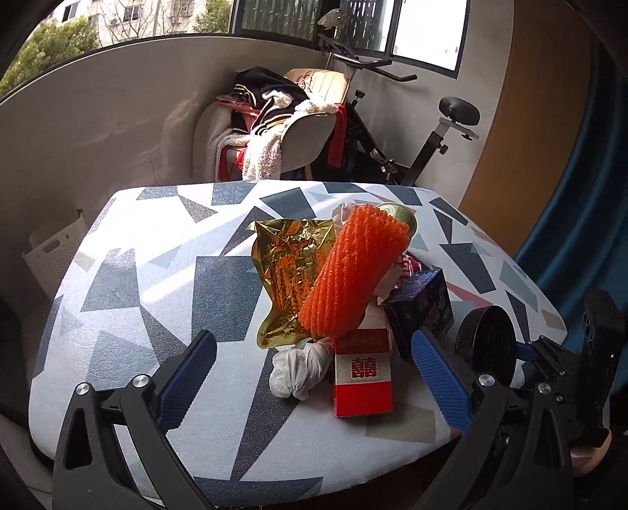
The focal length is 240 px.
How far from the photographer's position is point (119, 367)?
0.626 ft

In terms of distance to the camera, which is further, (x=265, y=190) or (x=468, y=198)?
(x=468, y=198)

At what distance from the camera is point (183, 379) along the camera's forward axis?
78 mm

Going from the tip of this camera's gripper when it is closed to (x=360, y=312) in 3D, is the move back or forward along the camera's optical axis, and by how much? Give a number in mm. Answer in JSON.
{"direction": "forward", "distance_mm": 73}

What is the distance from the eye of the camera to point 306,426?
0.194 metres

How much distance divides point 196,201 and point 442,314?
19.22 inches

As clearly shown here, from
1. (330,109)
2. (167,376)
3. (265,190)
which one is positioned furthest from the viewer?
(330,109)

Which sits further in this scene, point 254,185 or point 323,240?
point 254,185

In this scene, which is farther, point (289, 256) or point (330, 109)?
point (330, 109)

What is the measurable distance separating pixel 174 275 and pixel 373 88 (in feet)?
5.040

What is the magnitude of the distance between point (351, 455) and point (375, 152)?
3.490ft

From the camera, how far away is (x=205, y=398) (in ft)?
0.648

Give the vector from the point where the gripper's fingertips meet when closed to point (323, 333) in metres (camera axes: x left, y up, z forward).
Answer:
(-0.010, -0.026, 0.068)

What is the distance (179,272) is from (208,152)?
81.5 cm

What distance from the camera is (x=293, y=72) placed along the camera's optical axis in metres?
1.013

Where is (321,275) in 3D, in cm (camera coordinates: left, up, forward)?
(-0.7, -1.2, 19.2)

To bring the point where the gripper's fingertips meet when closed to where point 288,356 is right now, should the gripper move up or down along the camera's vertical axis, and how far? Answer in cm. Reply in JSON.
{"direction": "down", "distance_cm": 5.1}

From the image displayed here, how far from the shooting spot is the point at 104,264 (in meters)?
0.290

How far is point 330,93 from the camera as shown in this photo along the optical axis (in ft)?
3.112

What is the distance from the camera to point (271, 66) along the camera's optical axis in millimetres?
1038

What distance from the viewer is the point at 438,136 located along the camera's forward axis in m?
0.902

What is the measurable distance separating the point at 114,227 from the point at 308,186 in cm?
45.0

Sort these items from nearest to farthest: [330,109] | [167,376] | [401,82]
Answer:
1. [167,376]
2. [330,109]
3. [401,82]

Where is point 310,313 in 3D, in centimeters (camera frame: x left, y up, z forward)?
(0.2, -4.3, 19.8)

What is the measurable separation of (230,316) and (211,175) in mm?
908

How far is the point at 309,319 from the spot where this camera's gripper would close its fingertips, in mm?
69

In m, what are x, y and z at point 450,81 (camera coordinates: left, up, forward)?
(-0.749, 0.977, 0.880)
